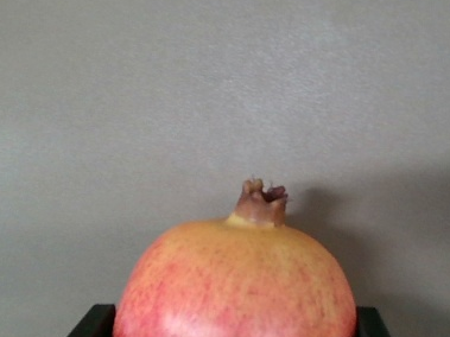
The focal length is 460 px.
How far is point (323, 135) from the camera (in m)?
0.176
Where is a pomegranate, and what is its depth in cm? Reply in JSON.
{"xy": [235, 328], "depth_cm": 11.8}
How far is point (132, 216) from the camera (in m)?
0.201
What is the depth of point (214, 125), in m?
0.189
